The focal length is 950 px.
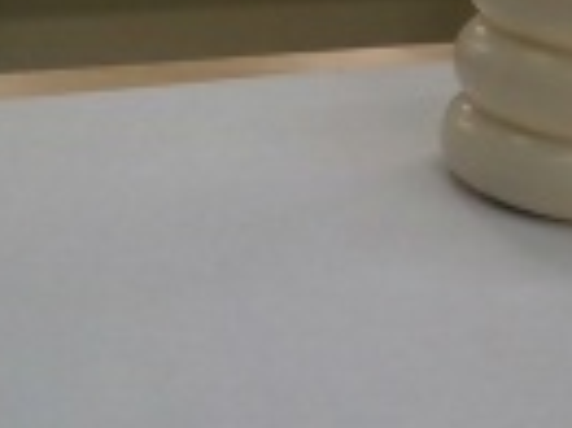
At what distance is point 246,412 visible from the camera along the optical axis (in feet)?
0.80

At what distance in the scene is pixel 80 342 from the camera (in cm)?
26.9

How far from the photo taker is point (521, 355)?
0.28m

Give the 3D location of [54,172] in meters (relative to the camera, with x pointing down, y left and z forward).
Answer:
(-0.015, 0.090, 0.380)

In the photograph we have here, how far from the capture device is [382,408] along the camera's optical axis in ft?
0.83

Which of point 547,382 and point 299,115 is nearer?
point 547,382

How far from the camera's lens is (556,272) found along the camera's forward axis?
33.5 centimetres

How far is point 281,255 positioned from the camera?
0.33m

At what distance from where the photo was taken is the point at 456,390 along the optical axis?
262mm

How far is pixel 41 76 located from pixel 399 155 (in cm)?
22.8

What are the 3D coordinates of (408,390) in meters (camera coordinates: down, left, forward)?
(0.049, -0.034, 0.260)

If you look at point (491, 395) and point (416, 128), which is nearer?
point (491, 395)

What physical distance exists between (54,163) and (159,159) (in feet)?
0.14

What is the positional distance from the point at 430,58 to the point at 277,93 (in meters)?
0.20

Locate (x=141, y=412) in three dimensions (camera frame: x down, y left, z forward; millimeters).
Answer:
(51, 37, 242)

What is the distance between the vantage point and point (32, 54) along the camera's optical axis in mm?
1662

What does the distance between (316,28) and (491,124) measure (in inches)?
61.19

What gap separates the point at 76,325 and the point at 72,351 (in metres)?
0.01

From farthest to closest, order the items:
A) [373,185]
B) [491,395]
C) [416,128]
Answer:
[416,128] → [373,185] → [491,395]

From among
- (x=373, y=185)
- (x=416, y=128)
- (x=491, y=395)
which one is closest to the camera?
(x=491, y=395)

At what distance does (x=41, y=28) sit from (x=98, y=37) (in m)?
0.10

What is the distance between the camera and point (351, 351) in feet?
0.91

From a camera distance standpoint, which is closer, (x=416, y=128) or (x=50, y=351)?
(x=50, y=351)
